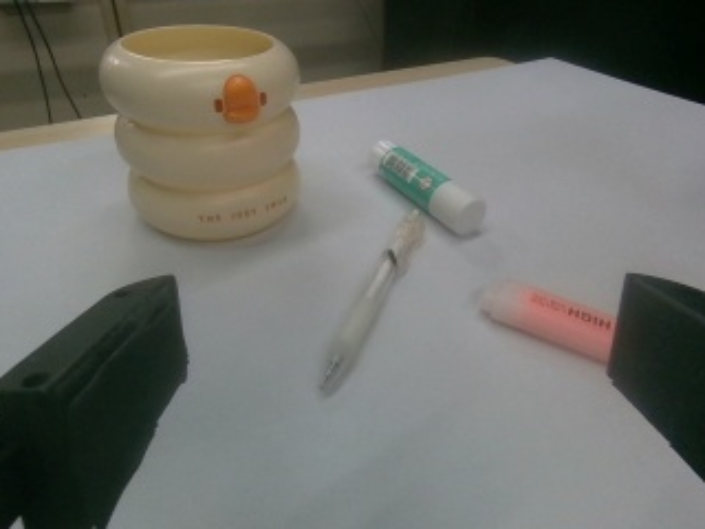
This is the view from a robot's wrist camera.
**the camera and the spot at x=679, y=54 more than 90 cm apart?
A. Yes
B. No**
B

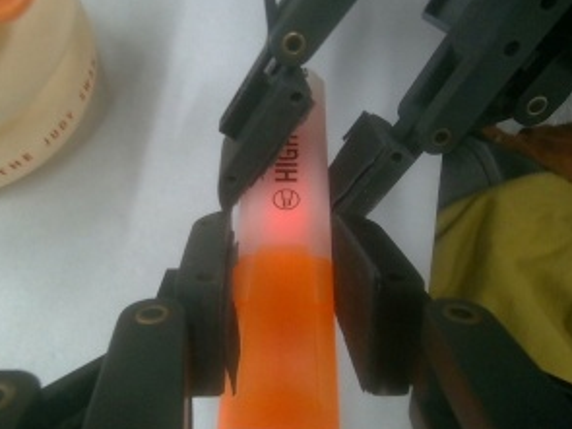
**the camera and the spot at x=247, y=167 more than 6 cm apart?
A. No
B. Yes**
B

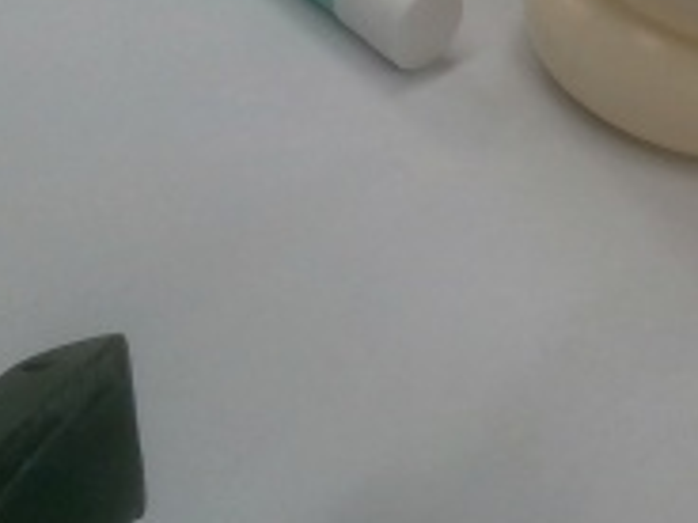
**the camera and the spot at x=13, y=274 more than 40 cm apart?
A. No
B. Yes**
A

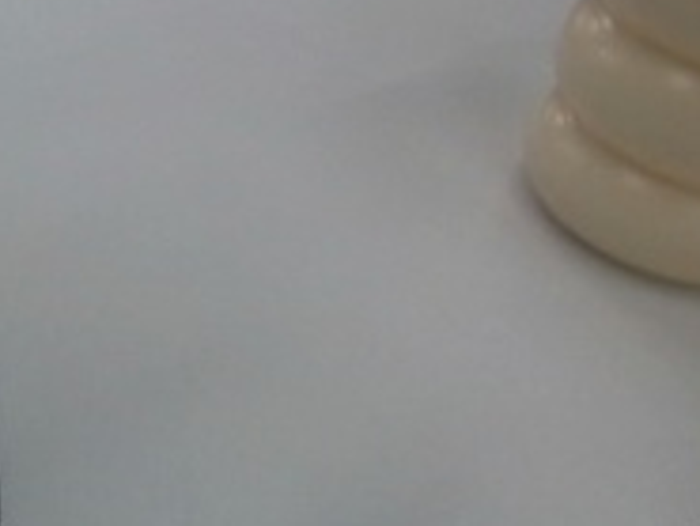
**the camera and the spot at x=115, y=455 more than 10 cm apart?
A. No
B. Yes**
B

